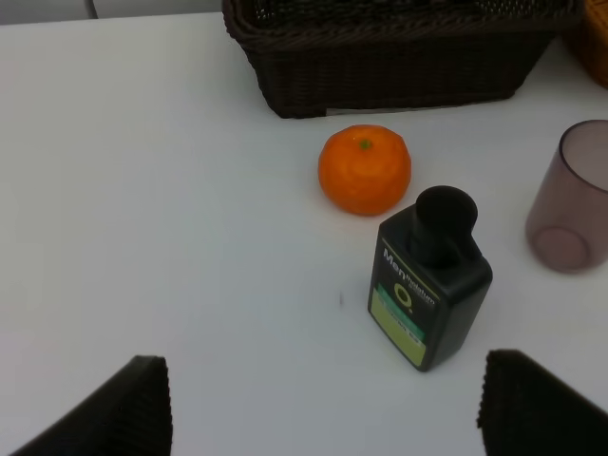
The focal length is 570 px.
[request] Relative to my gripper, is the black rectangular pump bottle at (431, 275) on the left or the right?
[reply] It's right for the black rectangular pump bottle at (431, 275).
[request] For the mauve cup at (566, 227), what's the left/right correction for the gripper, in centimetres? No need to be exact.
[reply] About 17 centimetres to the right, I think.
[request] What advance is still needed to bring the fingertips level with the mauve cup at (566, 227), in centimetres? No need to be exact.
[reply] The mauve cup at (566, 227): 26 centimetres.
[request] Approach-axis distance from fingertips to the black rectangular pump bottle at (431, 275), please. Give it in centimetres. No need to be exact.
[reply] Approx. 18 centimetres.
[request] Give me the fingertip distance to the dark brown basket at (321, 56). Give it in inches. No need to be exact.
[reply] 15 inches away.
